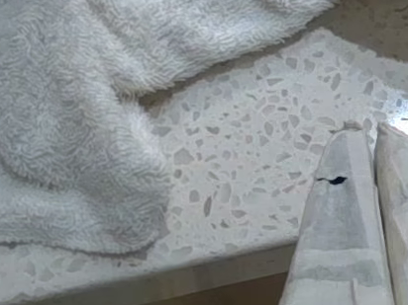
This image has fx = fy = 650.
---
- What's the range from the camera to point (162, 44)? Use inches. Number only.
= 7.5
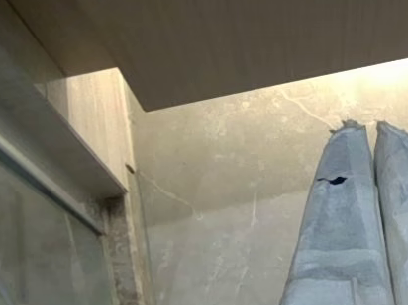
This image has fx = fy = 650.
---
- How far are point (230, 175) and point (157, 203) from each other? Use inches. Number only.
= 3.4
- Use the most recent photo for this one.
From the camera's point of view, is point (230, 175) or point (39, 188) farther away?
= point (230, 175)
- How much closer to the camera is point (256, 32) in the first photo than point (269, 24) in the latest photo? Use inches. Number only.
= 13.3
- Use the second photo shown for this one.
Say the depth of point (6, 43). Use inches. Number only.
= 17.6
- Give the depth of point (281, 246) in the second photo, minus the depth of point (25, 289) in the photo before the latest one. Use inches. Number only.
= 20.0
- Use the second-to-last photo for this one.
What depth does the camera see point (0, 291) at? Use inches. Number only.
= 7.3
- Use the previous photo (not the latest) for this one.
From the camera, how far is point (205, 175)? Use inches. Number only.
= 7.4
